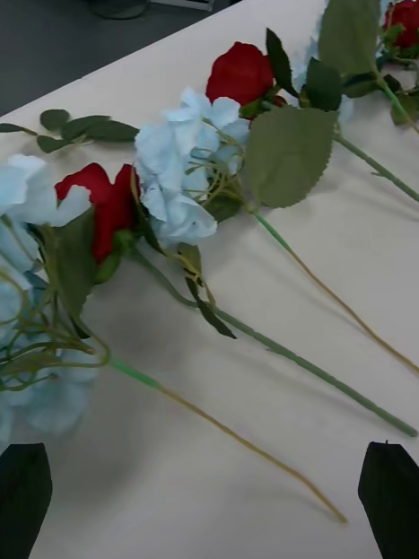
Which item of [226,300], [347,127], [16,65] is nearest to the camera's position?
[226,300]

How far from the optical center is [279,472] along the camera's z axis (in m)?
0.225

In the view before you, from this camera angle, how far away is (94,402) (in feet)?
0.779

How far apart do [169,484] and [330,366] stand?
0.458ft

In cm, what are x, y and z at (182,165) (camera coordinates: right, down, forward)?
(-2.0, -8.4, 25.8)

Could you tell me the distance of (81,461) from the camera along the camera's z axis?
219 mm

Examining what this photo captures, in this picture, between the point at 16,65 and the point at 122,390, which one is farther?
the point at 16,65

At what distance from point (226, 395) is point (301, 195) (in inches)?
8.16

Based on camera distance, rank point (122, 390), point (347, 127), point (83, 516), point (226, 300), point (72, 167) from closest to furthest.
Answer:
point (83, 516)
point (122, 390)
point (226, 300)
point (72, 167)
point (347, 127)

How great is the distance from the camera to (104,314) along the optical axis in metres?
0.271

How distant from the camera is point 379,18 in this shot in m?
0.354

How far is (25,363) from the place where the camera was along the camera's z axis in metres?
0.197

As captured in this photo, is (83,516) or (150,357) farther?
(150,357)

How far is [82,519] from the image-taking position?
0.203 m

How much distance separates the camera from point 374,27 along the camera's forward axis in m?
0.355

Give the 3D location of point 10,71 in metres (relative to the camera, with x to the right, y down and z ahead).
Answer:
(-0.992, -1.040, 1.726)

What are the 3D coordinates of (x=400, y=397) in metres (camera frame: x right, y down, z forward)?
(0.140, 0.086, 0.256)

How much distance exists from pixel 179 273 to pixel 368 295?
161 mm

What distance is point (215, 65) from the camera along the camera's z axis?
0.359 meters

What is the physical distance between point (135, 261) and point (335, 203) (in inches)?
8.07

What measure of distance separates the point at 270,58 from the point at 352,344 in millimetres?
282

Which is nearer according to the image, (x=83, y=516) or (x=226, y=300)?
(x=83, y=516)

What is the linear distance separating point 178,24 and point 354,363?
2.426 meters
